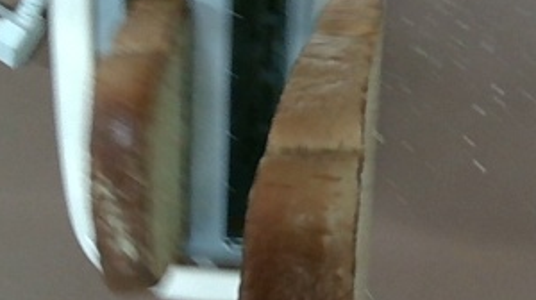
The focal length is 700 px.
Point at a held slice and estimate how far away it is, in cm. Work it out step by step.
Position in the image: (308, 218)
Opposite edges: (247, 211), (363, 222)
Size in pixels = √((363 - 247)² + (222 - 211)²) = 117 px
True size ≈ 2.2 cm
Distance from the camera = focal length × true size / size in pixels = 700 × 2.2 / 117 = 13.2 cm
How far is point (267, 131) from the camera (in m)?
0.292
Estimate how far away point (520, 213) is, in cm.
46.9
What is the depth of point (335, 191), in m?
0.134
